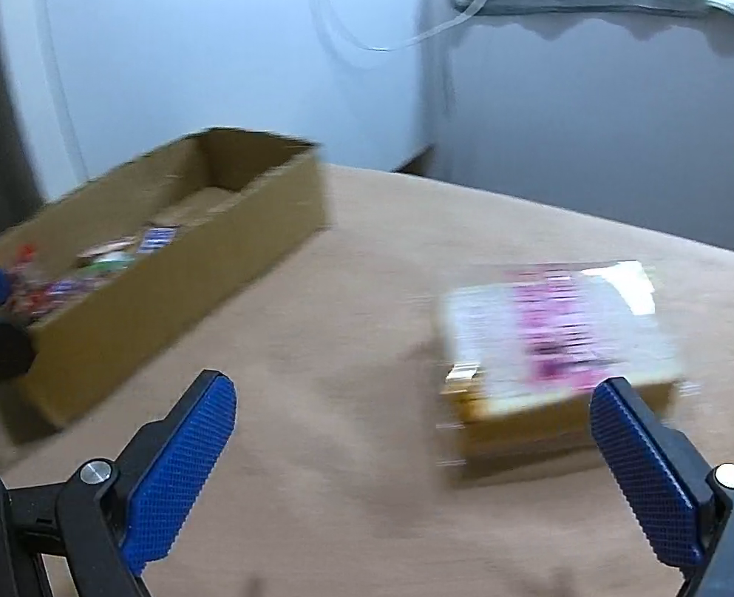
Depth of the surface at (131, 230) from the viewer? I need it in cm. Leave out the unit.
36.7
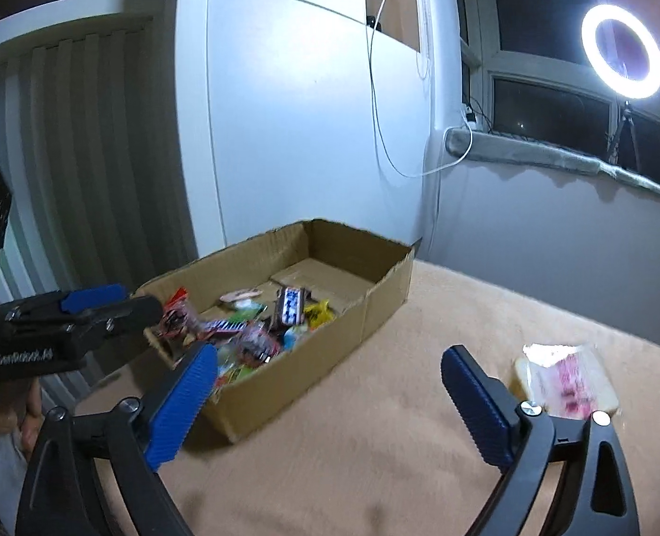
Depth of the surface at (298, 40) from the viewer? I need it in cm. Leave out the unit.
29.8
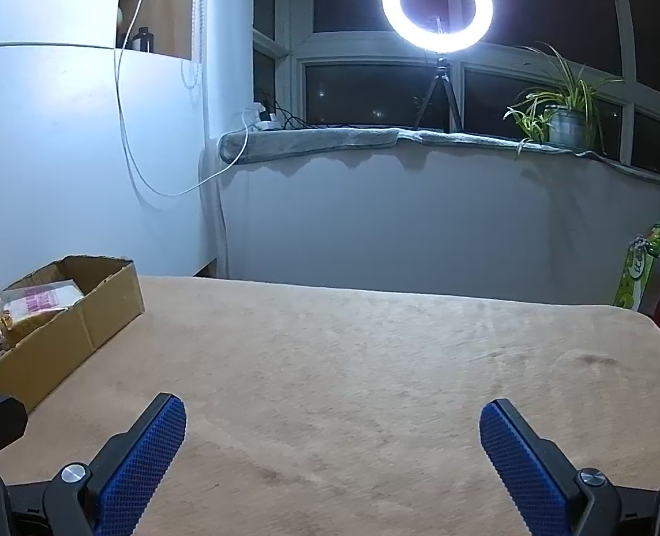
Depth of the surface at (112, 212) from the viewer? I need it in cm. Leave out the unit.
53.1
